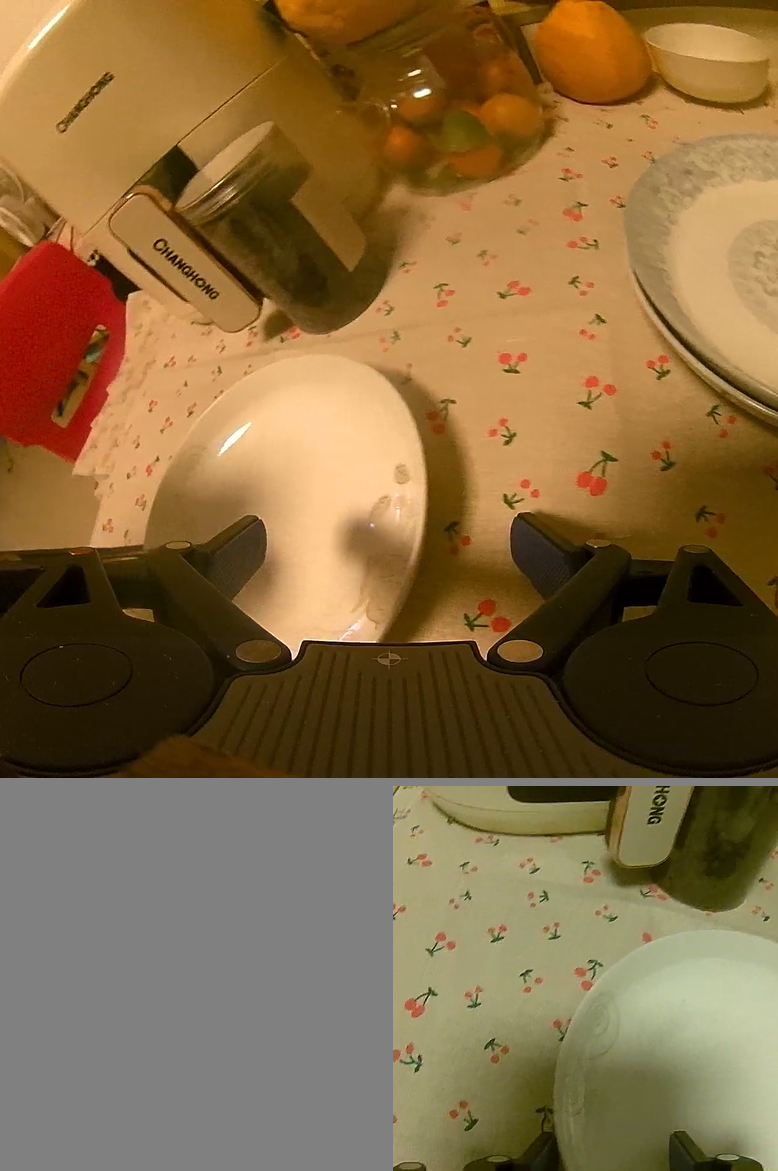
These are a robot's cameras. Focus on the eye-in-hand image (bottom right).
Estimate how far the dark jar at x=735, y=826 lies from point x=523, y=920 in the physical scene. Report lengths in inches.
4.8
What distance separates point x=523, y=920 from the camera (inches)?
8.6
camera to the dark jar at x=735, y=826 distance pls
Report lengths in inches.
7.3
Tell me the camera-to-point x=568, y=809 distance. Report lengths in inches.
9.3
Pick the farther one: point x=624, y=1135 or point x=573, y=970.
point x=573, y=970
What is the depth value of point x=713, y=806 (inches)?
7.1
